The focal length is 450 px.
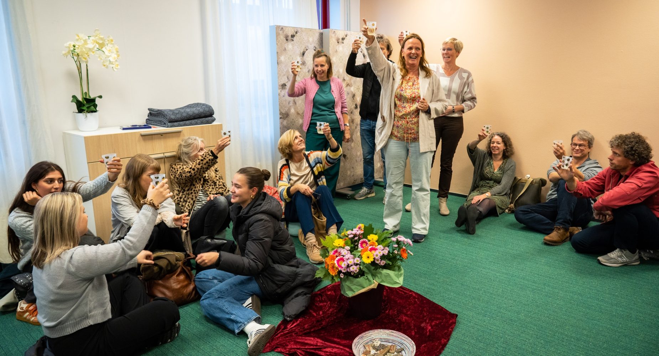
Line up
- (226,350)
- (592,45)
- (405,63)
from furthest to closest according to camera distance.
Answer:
(592,45)
(405,63)
(226,350)

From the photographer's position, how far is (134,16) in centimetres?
379

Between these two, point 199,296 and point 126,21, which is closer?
point 199,296

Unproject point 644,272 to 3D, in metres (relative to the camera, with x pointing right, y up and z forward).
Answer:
(2.14, -0.64, 3.04)

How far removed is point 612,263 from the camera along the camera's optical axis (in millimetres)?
3146

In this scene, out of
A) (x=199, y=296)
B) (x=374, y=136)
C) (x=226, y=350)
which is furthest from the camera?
(x=374, y=136)

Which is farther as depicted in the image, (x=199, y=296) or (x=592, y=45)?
(x=592, y=45)

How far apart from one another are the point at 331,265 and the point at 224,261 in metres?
0.54

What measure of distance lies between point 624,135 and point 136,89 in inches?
149

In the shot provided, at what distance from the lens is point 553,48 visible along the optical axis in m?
4.20

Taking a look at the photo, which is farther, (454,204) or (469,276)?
(454,204)

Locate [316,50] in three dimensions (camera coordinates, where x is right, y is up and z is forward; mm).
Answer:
(-132, 1334, 4684)

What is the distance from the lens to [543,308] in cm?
260

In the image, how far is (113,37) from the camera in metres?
3.68

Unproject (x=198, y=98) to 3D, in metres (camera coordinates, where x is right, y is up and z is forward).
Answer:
(-1.26, 0.76, 4.31)

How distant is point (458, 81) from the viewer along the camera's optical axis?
4.29m

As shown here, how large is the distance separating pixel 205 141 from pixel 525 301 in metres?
2.76

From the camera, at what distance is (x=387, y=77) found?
3395mm

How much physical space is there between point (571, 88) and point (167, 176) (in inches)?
146

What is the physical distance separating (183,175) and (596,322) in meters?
2.79

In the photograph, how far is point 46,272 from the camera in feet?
5.85

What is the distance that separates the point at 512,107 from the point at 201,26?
10.4 feet

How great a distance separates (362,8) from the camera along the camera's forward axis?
557cm
